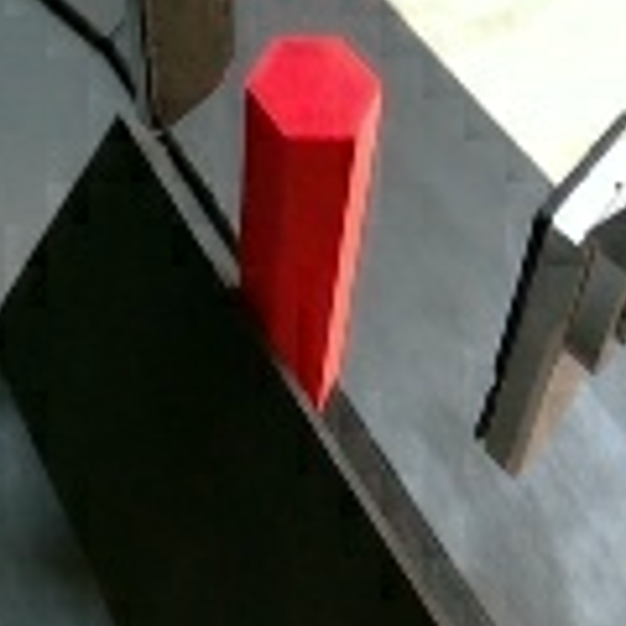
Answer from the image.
[INFO] point (242,2) depth estimate (centimetres): 56
[INFO] point (419,456) depth estimate (centimetres): 39
[INFO] point (159,91) depth estimate (centimetres): 16
[INFO] point (414,331) depth estimate (centimetres): 43
[INFO] point (284,529) depth estimate (centimetres): 14
[INFO] point (39,539) depth estimate (centimetres): 15
[INFO] point (86,623) depth value (centimetres): 14
[INFO] true distance point (242,2) to point (159,91) (centimetres): 42
